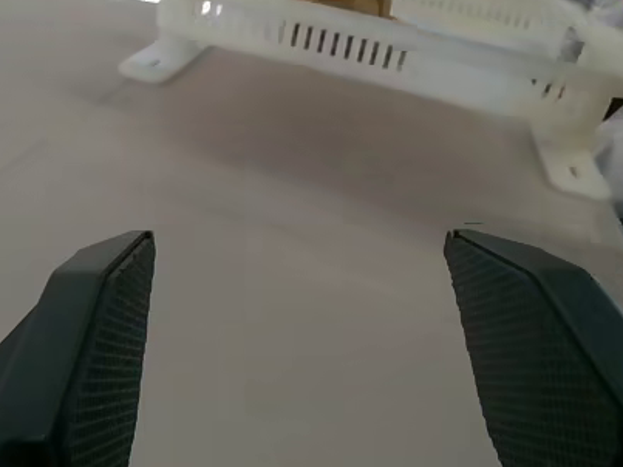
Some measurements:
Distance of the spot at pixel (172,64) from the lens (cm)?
Approximately 52.2 centimeters.

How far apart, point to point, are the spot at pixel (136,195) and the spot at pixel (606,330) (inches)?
About 12.3 inches.

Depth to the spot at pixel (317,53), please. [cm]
It's 42.8 centimeters away.

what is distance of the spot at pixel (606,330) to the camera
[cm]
That's 7.1 centimeters.

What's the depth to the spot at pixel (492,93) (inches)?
About 16.6 inches from the camera.

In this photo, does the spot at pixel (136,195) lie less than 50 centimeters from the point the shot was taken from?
yes

